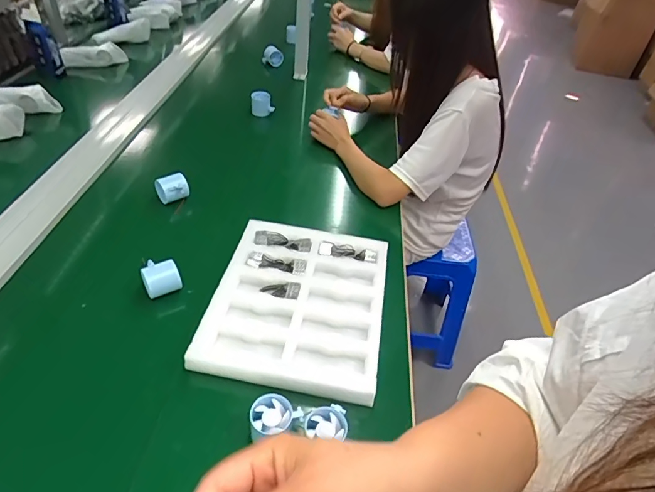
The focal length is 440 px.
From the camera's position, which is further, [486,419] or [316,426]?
[316,426]

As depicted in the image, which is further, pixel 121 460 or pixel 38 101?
pixel 38 101

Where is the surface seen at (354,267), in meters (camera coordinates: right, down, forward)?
(0.051, 0.040, 0.820)

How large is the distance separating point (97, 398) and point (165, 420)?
100 mm

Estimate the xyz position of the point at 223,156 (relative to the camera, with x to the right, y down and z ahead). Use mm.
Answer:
(-334, -288, 1420)

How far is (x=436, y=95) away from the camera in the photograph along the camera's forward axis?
3.802ft

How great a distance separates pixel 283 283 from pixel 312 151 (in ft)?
2.255

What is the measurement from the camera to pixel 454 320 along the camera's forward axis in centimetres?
151.1

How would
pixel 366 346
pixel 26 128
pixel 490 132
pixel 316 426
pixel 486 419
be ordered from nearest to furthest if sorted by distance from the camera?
pixel 486 419, pixel 316 426, pixel 366 346, pixel 490 132, pixel 26 128

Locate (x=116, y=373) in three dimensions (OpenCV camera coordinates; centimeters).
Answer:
(-30.7, 18.5, 64.0)

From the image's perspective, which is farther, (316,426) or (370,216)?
(370,216)

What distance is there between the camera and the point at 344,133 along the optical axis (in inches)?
45.70

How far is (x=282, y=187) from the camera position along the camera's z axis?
1.454 m

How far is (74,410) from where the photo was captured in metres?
0.608

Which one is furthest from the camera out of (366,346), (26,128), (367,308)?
(26,128)

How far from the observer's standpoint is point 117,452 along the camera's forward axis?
1.969 ft

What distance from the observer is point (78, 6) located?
1785mm

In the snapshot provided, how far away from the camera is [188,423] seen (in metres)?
0.632

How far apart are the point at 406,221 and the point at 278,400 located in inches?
29.55

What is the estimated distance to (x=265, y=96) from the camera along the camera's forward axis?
1.314m

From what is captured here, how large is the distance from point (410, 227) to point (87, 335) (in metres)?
0.844

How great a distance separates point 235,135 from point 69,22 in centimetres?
95.7

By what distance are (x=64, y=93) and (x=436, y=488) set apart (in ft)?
5.484
